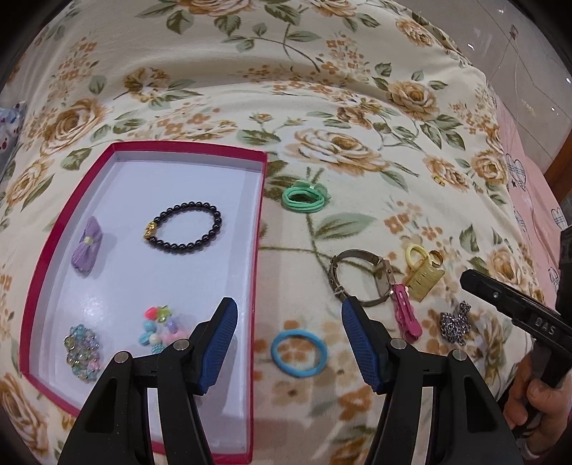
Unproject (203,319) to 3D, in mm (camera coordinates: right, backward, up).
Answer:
(-66, -152, -57)

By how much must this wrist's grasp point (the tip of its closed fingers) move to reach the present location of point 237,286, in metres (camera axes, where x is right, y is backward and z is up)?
(-0.042, -0.043, 0.001)

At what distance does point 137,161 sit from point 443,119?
2.473 feet

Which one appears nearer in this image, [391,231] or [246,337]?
[246,337]

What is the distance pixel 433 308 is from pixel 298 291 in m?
0.146

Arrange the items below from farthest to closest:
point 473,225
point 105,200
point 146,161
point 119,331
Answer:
point 473,225 > point 146,161 > point 105,200 > point 119,331

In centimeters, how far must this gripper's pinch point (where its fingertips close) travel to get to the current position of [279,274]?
5.7

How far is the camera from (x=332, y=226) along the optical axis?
0.749 feet

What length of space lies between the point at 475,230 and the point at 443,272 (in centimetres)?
20.7

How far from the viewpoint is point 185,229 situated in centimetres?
18.9

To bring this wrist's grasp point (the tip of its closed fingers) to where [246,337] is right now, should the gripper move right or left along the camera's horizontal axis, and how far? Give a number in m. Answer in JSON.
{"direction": "left", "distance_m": 0.032}

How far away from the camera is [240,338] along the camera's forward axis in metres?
0.151

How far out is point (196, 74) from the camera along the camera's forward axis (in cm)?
31.9

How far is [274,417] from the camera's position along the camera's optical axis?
0.392 ft

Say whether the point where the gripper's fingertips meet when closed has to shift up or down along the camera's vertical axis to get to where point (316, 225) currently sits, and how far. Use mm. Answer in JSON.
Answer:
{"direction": "up", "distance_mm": 54}

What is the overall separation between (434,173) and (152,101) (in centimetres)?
57.3

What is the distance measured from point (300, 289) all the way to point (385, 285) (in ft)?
0.271

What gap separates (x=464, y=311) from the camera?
0.621 ft

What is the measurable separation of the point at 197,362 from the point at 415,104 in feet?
2.300

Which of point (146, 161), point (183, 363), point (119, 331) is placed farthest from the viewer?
point (146, 161)

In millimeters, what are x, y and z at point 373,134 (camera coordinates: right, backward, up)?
(165, -372, 217)

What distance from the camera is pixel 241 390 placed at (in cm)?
12.9

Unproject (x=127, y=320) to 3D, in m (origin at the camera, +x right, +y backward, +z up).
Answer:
(-0.129, -0.132, -0.060)

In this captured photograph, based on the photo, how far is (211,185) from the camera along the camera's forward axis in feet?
0.732

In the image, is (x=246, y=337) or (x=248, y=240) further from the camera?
(x=248, y=240)

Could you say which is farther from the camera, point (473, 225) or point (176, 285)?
point (473, 225)

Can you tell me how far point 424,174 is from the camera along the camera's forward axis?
338 millimetres
